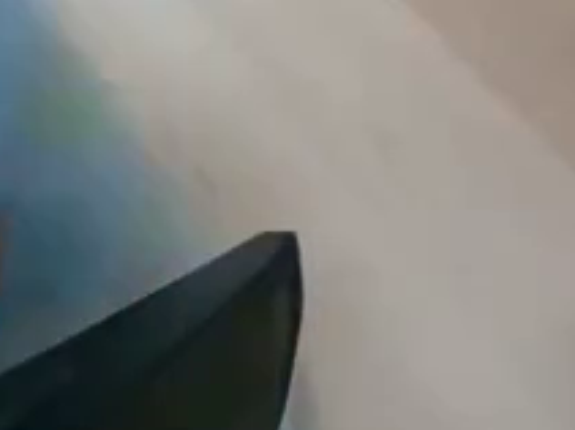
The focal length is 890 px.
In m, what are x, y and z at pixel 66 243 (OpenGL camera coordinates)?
(-0.053, -0.006, -0.242)

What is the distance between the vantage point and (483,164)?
227 mm

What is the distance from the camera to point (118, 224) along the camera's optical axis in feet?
0.791

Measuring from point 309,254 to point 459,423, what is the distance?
55 millimetres

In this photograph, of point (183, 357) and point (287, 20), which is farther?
point (287, 20)

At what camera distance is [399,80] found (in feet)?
0.795

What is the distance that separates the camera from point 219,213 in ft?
0.775

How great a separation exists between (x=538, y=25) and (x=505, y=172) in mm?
48

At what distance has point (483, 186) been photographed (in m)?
0.225

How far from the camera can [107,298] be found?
233mm

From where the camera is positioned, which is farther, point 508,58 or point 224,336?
point 508,58

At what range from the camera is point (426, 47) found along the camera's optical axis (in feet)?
0.803

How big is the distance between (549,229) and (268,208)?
0.235ft

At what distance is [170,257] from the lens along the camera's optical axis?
0.234 m

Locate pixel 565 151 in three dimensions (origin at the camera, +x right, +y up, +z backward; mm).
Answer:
(72, 16, -224)

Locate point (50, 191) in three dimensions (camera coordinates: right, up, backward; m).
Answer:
(-0.059, 0.007, -0.249)

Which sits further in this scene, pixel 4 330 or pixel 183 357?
pixel 4 330

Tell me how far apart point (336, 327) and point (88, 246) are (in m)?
0.067

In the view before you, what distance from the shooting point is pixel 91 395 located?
7.1cm

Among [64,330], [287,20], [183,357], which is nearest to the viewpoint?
[183,357]

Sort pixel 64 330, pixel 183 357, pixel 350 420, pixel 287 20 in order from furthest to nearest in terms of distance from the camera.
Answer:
pixel 287 20, pixel 64 330, pixel 350 420, pixel 183 357

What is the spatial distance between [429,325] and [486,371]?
1.8 cm

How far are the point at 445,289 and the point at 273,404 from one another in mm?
122
